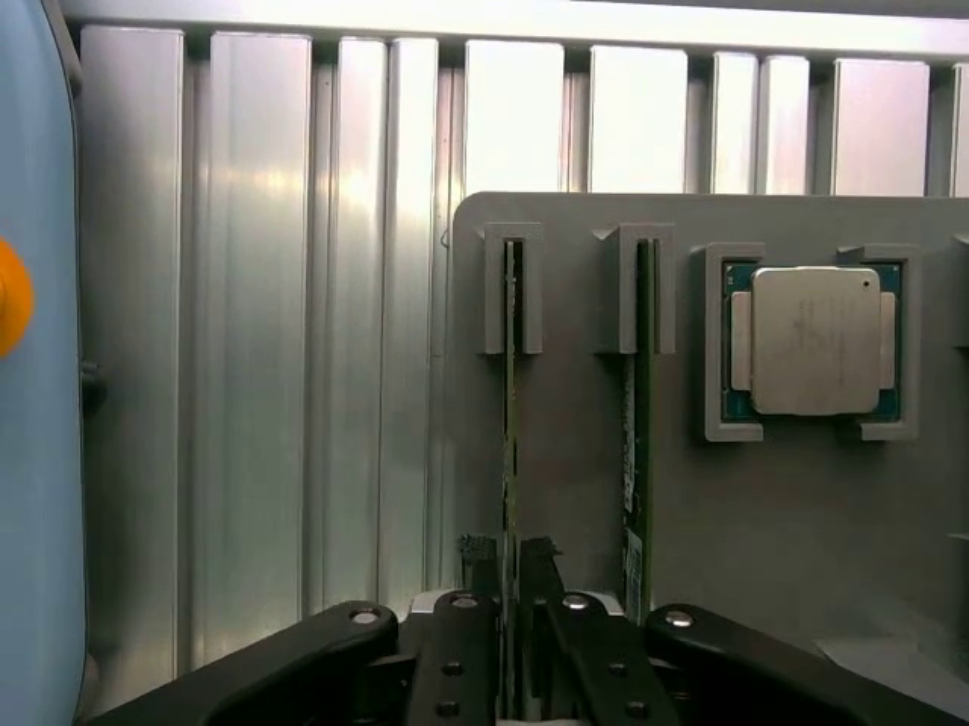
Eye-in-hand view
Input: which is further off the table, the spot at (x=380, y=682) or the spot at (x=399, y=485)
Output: spot at (x=380, y=682)
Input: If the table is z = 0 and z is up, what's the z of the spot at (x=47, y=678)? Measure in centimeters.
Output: 3.4
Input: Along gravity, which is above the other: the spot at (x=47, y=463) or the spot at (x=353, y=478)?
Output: spot at (x=47, y=463)
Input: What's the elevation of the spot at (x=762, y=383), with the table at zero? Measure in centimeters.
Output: 2.2
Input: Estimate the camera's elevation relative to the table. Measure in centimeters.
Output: 19.0
